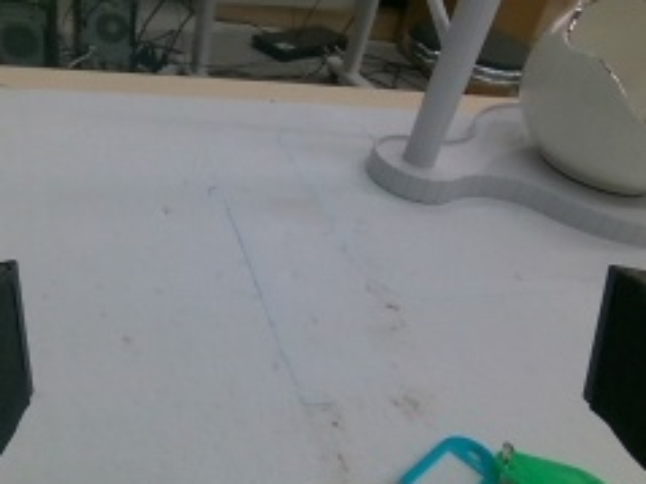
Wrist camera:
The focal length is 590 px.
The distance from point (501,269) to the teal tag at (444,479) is fifteen centimetres.
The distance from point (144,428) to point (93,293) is seven centimetres.
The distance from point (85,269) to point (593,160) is thirty centimetres.
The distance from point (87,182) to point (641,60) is thirty-seven centimetres.
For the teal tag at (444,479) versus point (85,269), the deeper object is point (85,269).
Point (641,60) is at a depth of forty-three centimetres.
